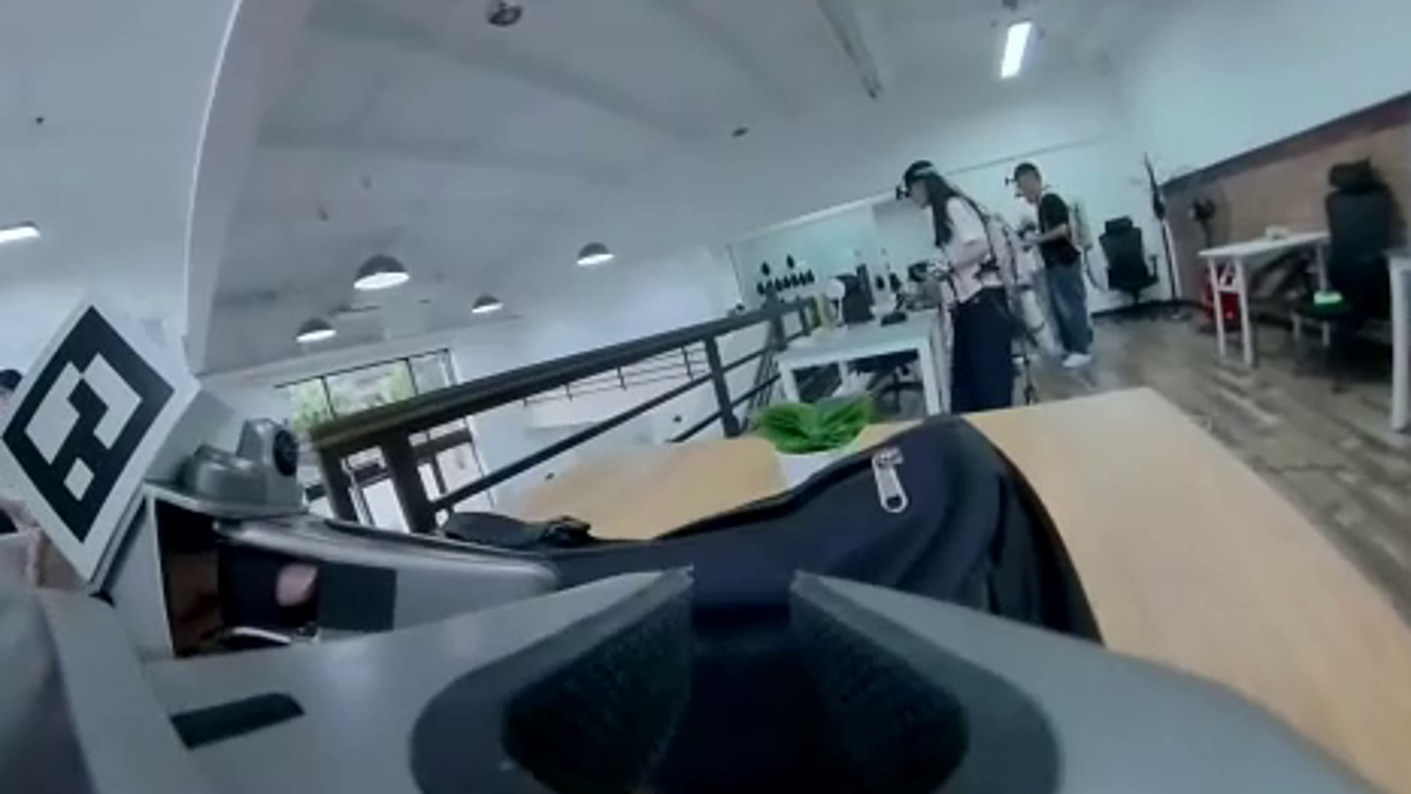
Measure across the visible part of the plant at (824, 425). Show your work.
Real size ≈ 12.9 cm
Opposite edges: (755, 432), (867, 422)
Size in pixels = √((867 − 755)² + (432 − 422)²) = 112 px
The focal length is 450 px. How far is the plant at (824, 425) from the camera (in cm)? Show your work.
Distance from the camera = focal length × real size / size in pixels = 450 × 12.9 / 112 = 51.8 cm
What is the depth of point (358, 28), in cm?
217.4
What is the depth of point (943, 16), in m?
3.571
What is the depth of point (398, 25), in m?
2.314
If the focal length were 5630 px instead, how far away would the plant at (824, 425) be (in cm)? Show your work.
Distance from the camera = focal length × real size / size in pixels = 5630 × 12.9 / 112 = 648.5 cm
